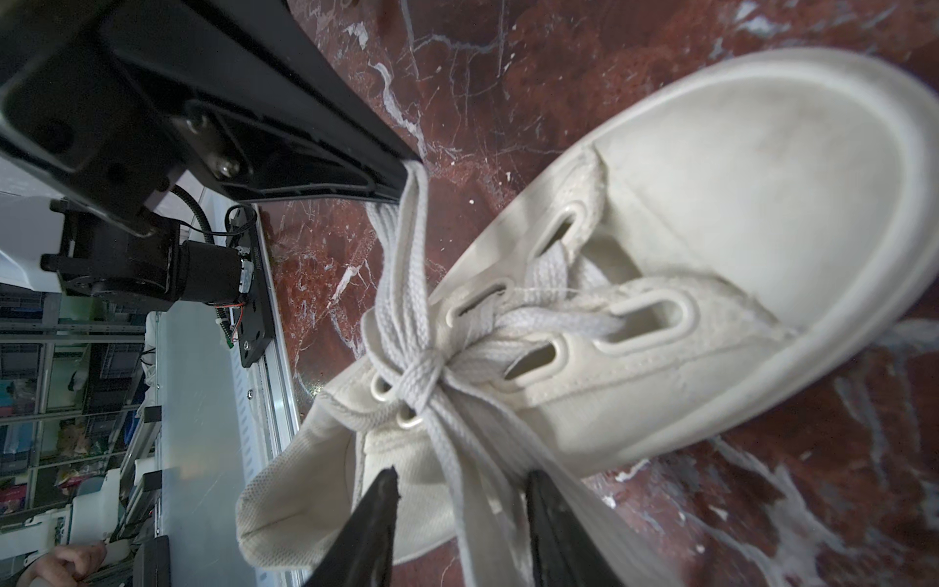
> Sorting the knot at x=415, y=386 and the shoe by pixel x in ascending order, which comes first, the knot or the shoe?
the knot
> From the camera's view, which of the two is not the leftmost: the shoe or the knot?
the shoe
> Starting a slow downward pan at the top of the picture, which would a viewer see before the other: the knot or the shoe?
the shoe
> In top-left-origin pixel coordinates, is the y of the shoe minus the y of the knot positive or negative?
negative
